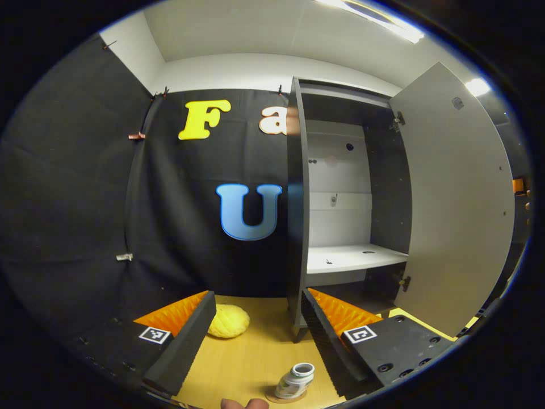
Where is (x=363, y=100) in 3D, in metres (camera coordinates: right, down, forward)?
(0.306, -0.384, 0.444)

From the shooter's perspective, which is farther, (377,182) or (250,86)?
(250,86)

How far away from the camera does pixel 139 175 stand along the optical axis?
0.728 meters

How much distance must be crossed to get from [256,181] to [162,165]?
1.592ft

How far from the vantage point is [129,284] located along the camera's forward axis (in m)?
0.620

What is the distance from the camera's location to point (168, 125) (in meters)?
0.778

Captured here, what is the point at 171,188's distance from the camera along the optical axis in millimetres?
777

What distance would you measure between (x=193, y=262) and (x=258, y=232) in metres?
0.373

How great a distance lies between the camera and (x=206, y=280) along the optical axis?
31.78 inches

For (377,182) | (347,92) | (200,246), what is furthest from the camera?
(200,246)

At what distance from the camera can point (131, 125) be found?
635mm

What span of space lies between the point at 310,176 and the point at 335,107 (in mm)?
324

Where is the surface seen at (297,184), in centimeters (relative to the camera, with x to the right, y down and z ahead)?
(6.8, -6.1, 47.7)

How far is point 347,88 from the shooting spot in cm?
43.8

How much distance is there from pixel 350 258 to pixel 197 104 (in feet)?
3.593

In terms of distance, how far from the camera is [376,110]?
0.490 m

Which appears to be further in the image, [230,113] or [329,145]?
[230,113]

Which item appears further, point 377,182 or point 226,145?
point 226,145

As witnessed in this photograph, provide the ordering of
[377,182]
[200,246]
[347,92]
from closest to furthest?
[347,92], [377,182], [200,246]

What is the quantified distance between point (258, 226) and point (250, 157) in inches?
15.16

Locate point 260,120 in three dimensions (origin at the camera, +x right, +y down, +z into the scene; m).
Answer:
(-0.058, -0.519, 0.885)

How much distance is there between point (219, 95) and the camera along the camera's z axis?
33.47 inches

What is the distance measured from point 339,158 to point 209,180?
23.62 inches
